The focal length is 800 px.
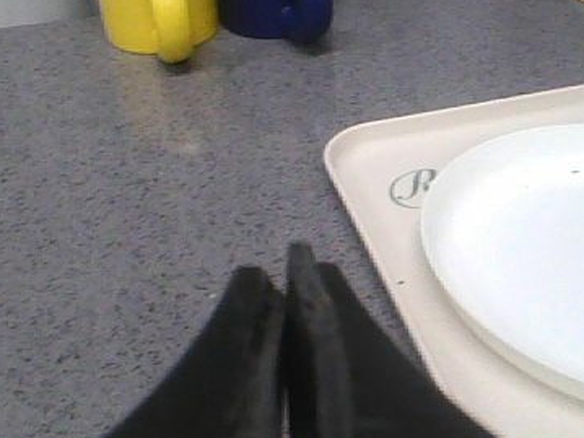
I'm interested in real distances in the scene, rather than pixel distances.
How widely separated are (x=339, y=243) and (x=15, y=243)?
163mm

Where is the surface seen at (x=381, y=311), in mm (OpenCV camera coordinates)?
(39, 40, 355)

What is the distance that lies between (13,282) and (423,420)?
1.102ft

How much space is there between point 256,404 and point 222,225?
323 mm

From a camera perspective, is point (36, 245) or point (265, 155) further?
point (265, 155)

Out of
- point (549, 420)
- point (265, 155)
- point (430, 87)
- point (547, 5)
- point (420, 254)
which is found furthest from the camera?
point (547, 5)

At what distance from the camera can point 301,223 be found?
40.4 cm

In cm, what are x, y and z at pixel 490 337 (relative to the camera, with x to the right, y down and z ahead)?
(7.8, 4.6, 32.3)

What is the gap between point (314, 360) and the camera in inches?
3.75

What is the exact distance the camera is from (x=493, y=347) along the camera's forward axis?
12.92 inches

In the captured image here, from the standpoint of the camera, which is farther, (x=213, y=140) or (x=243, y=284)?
(x=213, y=140)

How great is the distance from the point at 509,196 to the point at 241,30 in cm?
26.2

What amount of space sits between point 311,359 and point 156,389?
0.067ft

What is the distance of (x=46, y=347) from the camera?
348 mm

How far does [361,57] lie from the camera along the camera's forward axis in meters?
0.545

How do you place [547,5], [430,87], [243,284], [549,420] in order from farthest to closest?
1. [547,5]
2. [430,87]
3. [549,420]
4. [243,284]

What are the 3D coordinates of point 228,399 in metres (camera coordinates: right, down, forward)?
(-0.006, 0.018, 0.083)

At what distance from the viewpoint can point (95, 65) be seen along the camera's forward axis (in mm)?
559

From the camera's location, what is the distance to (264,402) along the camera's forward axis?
91mm

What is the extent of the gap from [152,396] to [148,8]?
1.614 ft

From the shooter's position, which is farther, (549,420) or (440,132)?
(440,132)

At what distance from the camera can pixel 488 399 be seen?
0.313 m

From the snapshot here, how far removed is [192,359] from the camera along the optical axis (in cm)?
9.2
